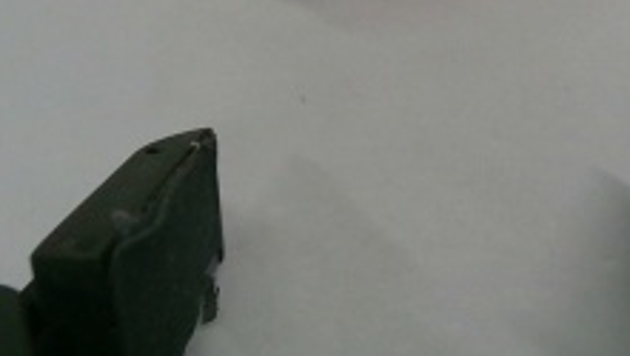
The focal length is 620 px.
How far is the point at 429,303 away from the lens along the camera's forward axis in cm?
10.7

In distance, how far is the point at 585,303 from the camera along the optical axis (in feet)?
0.341

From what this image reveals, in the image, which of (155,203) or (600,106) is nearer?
(155,203)

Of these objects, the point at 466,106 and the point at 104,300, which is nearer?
the point at 104,300

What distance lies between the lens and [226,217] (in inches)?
4.60

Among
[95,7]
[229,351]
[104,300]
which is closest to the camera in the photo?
[104,300]

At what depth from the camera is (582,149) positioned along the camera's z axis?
0.115 meters

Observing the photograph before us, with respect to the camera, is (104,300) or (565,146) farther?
(565,146)

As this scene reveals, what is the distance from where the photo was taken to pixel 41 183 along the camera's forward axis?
124 mm

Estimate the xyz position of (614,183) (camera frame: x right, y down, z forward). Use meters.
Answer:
(0.057, 0.001, 0.112)

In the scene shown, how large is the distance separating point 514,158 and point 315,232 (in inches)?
1.59

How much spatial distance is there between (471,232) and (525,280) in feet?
0.042

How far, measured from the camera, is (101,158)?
12.5 centimetres

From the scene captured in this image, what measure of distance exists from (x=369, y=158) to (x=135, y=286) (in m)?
0.059

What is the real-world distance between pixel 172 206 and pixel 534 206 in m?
0.067

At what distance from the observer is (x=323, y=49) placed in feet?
0.427

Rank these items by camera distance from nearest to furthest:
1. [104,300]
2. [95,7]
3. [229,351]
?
1. [104,300]
2. [229,351]
3. [95,7]

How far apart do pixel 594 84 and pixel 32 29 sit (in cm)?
12.0

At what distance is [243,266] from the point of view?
11.3cm

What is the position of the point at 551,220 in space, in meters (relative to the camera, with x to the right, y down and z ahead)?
(0.044, 0.008, 0.111)

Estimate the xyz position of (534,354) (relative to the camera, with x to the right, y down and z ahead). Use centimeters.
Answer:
(3.7, 2.9, 10.2)

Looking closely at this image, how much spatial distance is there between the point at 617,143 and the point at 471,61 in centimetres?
3.3

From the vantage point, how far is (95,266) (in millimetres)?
65
